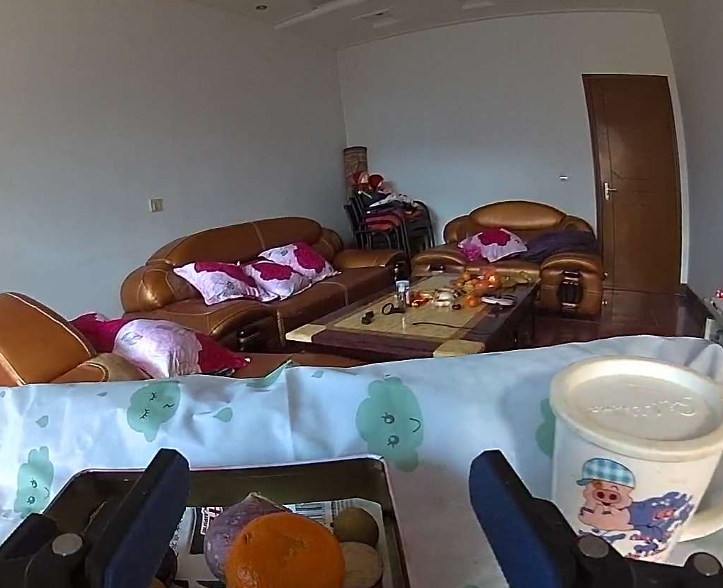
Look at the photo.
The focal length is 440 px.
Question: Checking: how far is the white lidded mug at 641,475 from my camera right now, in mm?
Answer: Roughly 135 mm.

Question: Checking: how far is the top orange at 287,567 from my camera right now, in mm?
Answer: Roughly 134 mm.

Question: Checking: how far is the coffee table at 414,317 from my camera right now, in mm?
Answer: Roughly 1810 mm.

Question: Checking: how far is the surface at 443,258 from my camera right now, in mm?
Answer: Roughly 3525 mm.

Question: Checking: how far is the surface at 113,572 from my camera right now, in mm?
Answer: Roughly 60 mm.

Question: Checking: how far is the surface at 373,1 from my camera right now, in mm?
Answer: Roughly 3339 mm.

